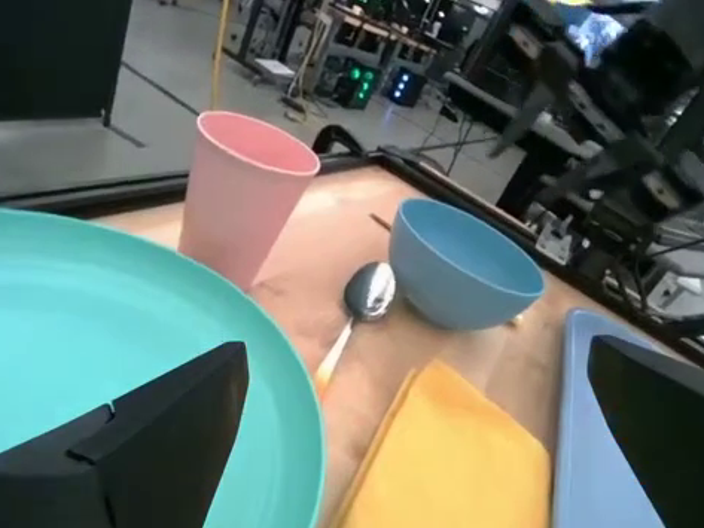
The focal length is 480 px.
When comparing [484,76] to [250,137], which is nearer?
[250,137]

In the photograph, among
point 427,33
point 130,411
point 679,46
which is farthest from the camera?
point 427,33

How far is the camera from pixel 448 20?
5.083 metres

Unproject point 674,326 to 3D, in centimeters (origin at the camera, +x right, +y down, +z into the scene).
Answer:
(46.4, 9.0, 66.9)

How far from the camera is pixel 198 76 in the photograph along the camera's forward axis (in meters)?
3.938

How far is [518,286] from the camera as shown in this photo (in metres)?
0.459

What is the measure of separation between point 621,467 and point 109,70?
277.5 centimetres

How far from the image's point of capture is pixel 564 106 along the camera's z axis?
33.7 cm

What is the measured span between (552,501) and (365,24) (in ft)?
16.931

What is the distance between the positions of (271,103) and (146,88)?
117.1cm

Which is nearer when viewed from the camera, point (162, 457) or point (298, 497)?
point (162, 457)

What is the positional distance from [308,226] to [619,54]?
12.16 inches

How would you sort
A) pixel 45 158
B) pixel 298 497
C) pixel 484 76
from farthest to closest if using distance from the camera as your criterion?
pixel 45 158 → pixel 484 76 → pixel 298 497

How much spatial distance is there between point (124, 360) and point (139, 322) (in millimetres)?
29

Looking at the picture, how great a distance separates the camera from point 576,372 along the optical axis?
47.1 centimetres

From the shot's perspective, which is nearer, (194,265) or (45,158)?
(194,265)

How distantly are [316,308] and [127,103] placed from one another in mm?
3084

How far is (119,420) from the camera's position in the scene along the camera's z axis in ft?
0.232

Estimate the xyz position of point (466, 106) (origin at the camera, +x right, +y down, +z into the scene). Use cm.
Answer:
(31.5, -43.3, 131.4)

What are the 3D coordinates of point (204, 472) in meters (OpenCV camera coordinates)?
(-0.026, 0.037, 0.087)

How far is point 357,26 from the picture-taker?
477.9 centimetres

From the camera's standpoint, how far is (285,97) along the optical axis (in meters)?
4.619

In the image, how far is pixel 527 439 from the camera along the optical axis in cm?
32.8
